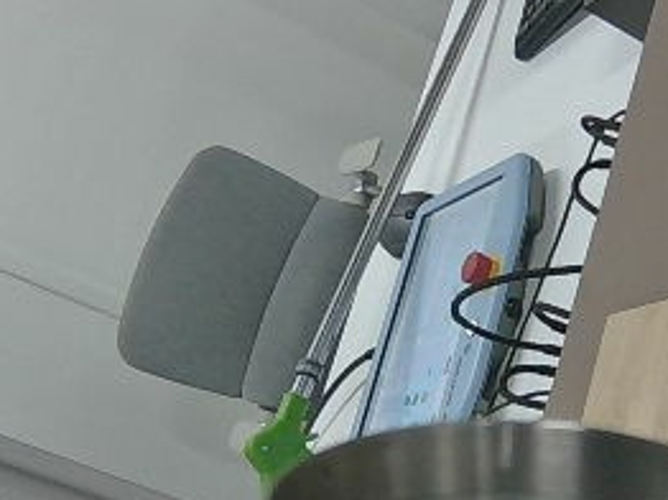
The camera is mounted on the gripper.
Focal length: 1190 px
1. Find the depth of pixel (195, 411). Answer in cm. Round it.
approximately 256 cm
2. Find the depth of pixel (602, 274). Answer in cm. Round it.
approximately 67 cm
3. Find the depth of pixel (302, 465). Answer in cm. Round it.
approximately 21 cm
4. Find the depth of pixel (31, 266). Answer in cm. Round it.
approximately 250 cm
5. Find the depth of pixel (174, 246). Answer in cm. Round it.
approximately 215 cm
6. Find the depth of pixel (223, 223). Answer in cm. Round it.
approximately 218 cm
